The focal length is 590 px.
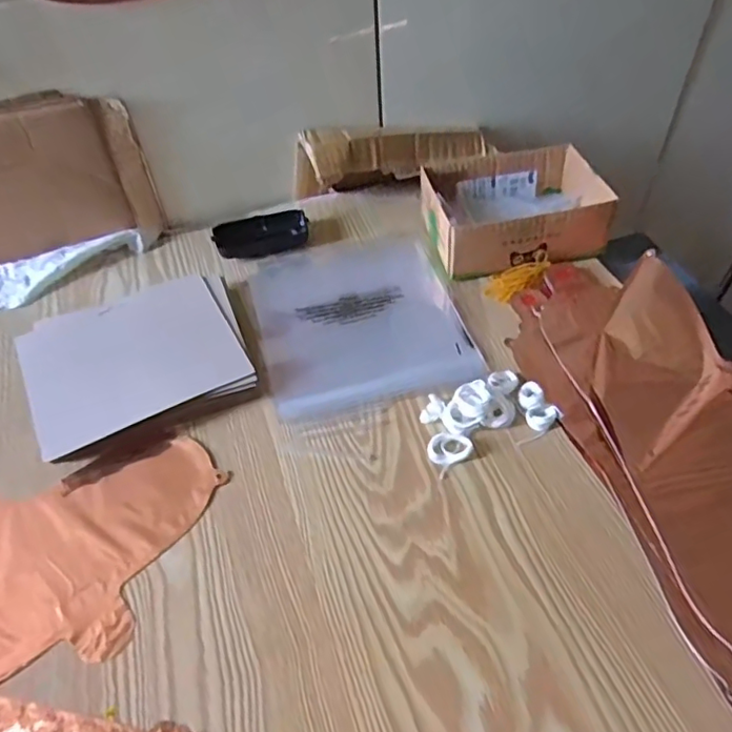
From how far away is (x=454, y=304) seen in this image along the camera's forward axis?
24.73 inches

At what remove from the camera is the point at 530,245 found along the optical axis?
63.3 cm

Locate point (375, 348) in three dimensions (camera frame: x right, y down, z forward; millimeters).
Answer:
(10, -18, 605)

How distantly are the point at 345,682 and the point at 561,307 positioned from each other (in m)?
0.40

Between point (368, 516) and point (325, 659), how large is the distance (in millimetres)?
111

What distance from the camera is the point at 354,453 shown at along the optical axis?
519 mm

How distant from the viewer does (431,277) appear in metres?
0.66

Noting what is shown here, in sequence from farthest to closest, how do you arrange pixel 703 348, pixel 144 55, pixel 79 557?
pixel 144 55 → pixel 703 348 → pixel 79 557

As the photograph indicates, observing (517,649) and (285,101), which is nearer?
(517,649)

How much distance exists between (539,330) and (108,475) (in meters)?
0.43

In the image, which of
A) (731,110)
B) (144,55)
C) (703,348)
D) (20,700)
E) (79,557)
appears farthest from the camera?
(731,110)

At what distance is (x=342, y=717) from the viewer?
388 mm

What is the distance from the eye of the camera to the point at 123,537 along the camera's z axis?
48.0 cm

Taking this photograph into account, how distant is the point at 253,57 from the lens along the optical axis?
2.233ft

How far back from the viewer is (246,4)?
64.6 cm

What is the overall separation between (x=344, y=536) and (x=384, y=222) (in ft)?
1.34

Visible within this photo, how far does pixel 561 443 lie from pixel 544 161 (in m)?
0.37

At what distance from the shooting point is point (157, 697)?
0.40 metres

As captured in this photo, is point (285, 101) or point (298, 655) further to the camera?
point (285, 101)

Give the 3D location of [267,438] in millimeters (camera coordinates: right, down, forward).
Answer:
(-88, 65, 533)

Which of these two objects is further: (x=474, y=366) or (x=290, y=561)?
(x=474, y=366)

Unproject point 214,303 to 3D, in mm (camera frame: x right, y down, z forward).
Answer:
(-159, -66, 621)
